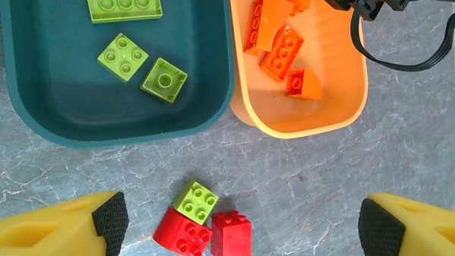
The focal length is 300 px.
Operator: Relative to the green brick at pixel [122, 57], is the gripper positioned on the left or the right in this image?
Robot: right
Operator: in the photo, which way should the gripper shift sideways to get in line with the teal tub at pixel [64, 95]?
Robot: left
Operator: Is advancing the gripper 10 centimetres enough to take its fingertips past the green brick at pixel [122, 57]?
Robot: no
